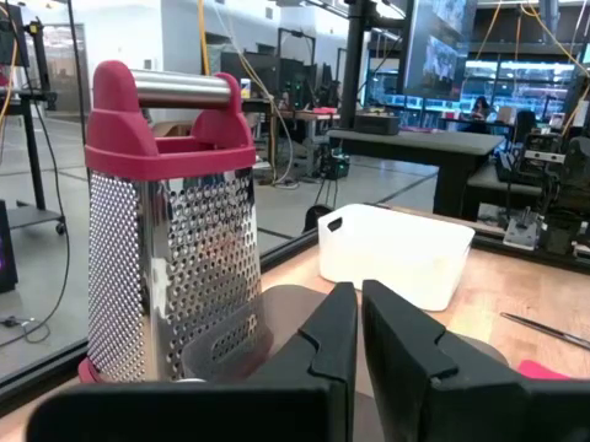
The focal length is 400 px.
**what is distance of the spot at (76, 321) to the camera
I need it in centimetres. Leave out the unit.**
181.4

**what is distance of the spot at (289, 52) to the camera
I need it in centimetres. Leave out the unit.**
521.7

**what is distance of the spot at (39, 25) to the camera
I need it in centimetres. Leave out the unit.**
247.8

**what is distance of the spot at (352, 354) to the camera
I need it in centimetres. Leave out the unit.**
6.7

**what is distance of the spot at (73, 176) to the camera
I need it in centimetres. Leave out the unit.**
387.4

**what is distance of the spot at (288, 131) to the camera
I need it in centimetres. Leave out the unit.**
501.5

